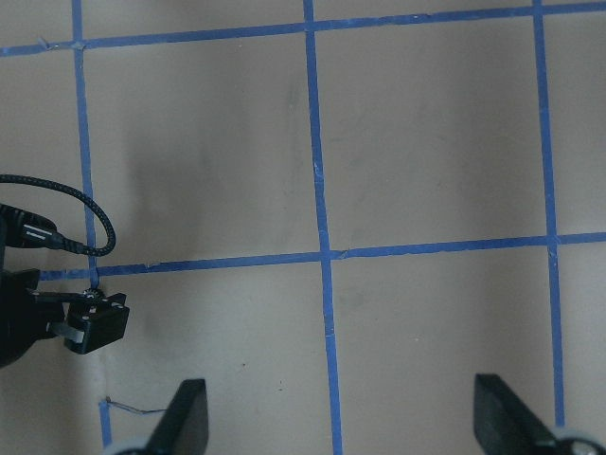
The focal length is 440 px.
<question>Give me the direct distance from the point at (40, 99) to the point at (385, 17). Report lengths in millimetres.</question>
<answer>About 371 millimetres</answer>
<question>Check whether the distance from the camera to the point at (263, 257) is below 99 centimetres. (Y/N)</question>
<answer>Y</answer>
